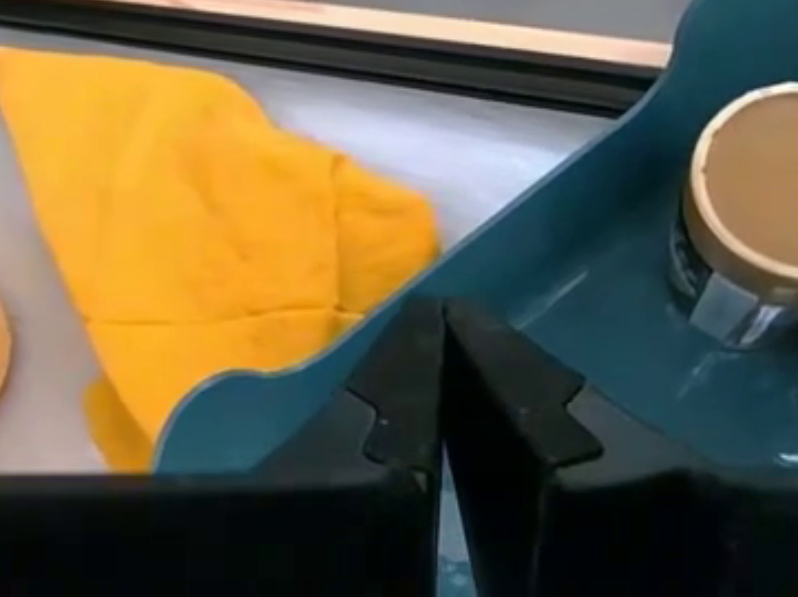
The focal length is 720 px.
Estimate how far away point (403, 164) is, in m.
0.36
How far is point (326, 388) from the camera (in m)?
0.26
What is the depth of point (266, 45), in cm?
39.9
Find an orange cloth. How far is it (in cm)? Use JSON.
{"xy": [235, 242], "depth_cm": 31.8}
